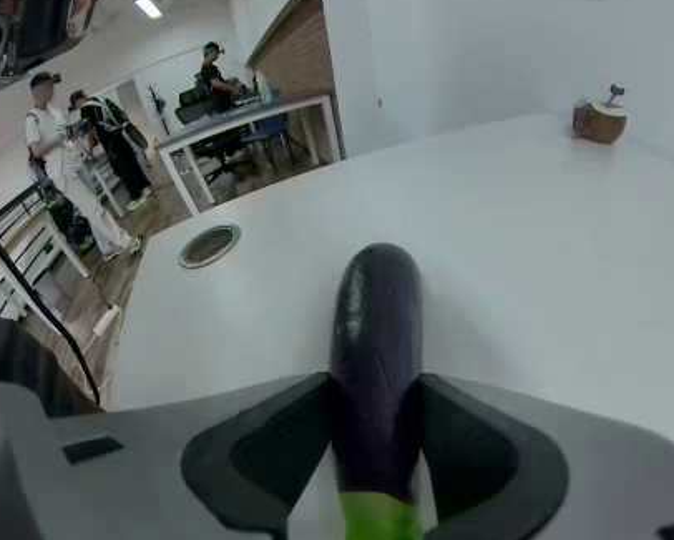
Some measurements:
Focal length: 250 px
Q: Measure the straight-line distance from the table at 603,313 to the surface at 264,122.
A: They're about 300.9 centimetres apart.
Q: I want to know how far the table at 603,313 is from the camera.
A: Roughly 10.3 centimetres from the viewpoint.
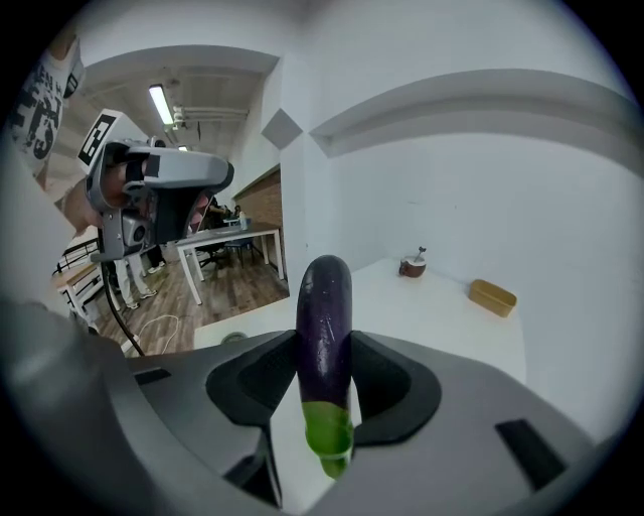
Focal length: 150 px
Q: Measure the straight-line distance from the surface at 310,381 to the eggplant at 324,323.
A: They're about 4.0 centimetres apart.
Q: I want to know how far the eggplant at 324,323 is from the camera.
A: Roughly 9.5 centimetres from the viewpoint.
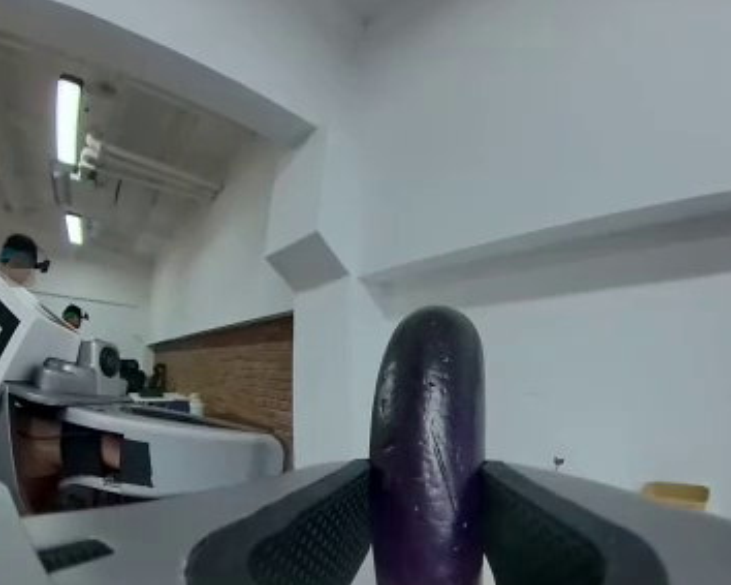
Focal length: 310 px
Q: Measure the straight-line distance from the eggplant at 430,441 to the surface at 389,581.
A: They're about 5.8 centimetres apart.
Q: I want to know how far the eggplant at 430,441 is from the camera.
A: Roughly 9.8 centimetres from the viewpoint.
